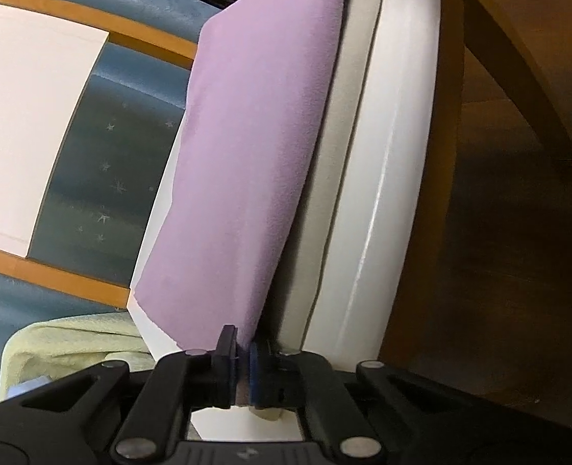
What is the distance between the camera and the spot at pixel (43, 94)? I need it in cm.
approximately 41.5cm
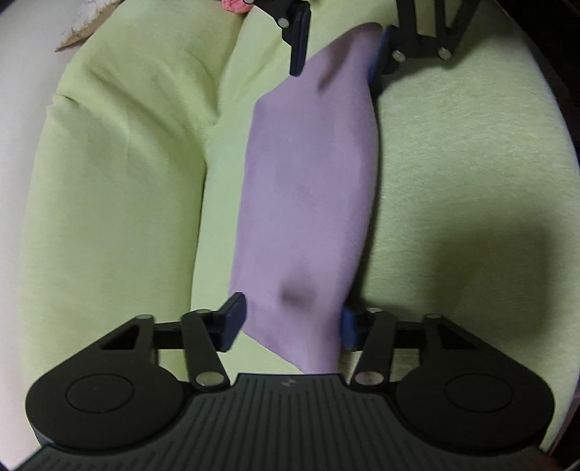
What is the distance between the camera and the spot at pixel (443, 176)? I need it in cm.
approximately 11.9cm
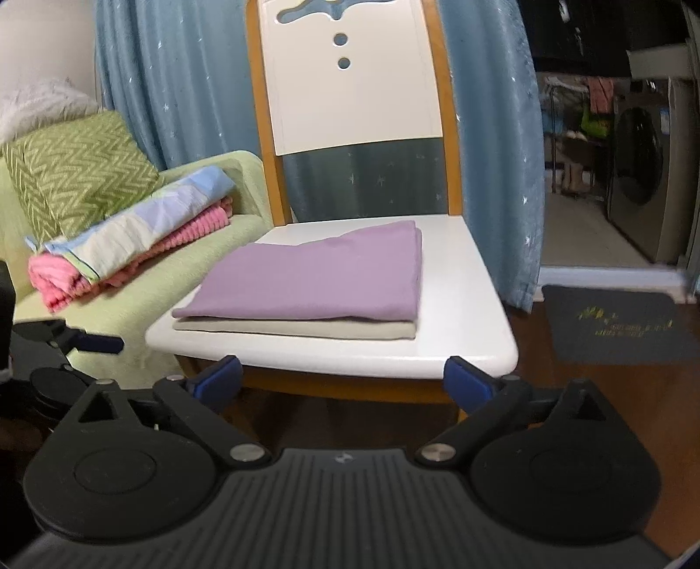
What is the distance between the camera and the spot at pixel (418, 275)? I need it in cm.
approximately 31.6cm
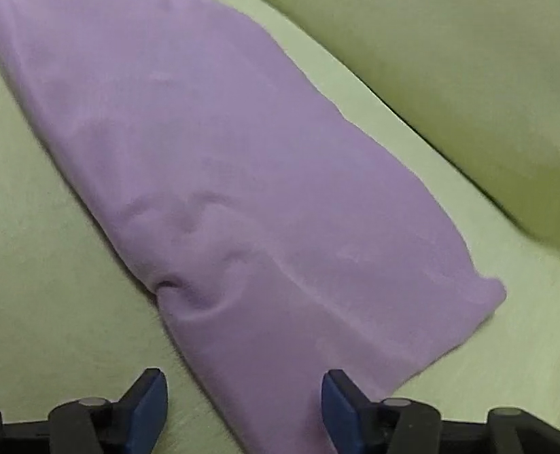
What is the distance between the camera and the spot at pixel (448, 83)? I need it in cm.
approximately 48.4cm
